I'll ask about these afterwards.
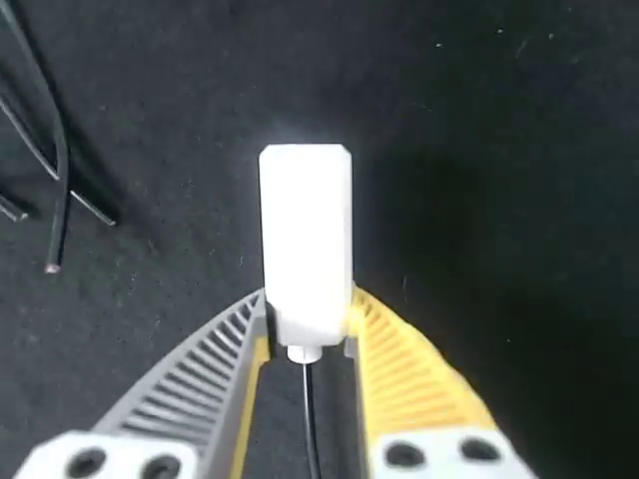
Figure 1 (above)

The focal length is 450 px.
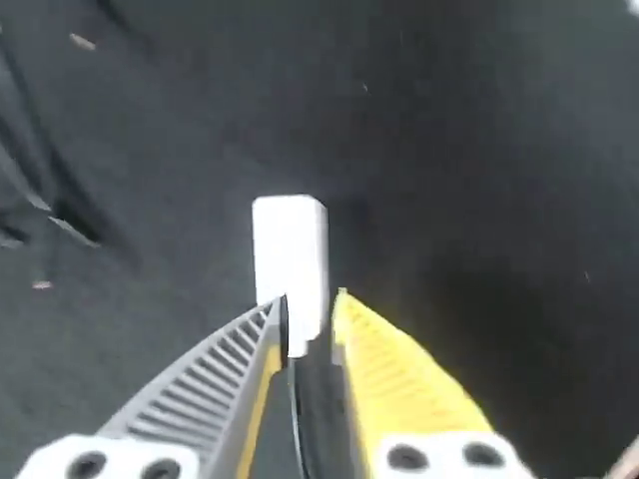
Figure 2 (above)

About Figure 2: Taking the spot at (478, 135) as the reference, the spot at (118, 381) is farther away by 0.029 meters.
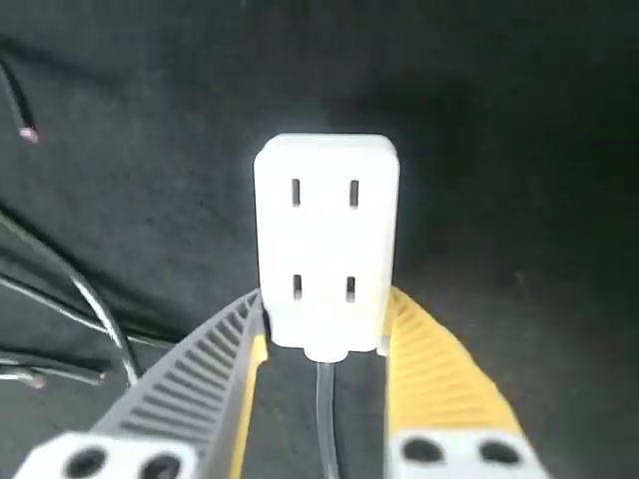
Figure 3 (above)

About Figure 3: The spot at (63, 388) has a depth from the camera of 0.179 meters.
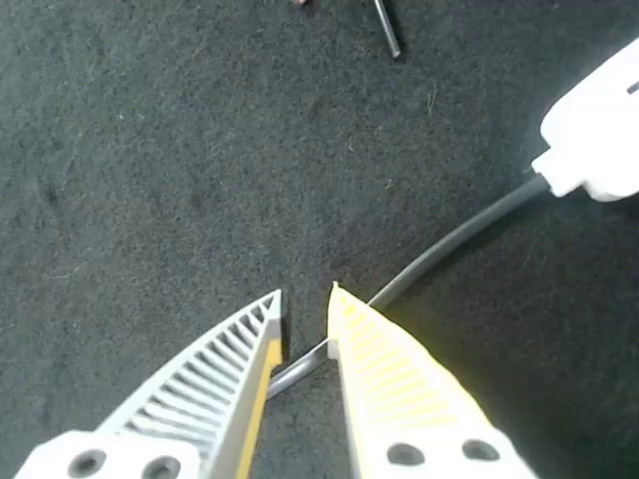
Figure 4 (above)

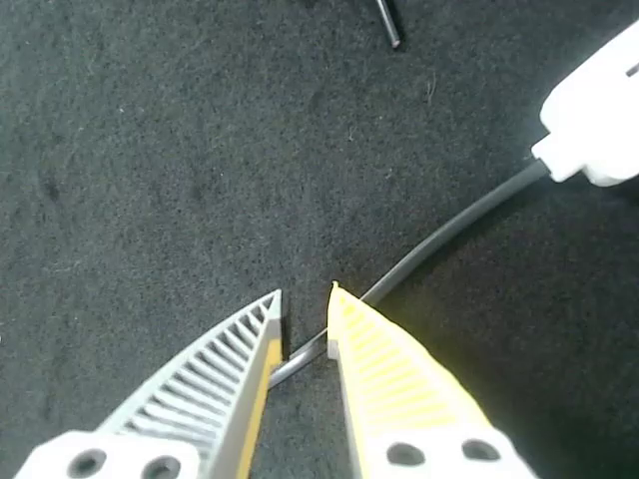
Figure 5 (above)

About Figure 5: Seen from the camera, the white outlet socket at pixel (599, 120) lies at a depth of 0.103 meters.
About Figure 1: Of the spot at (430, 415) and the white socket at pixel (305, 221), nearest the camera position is the spot at (430, 415).
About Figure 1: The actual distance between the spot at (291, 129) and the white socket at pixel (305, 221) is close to 0.056 meters.
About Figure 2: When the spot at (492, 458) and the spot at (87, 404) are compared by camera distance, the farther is the spot at (87, 404).
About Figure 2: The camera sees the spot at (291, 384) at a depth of 0.175 meters.
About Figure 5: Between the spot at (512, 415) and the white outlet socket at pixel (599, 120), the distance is 0.078 meters.
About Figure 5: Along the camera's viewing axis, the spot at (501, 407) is 0.124 meters out.
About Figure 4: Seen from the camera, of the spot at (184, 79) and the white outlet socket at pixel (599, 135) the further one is the spot at (184, 79).
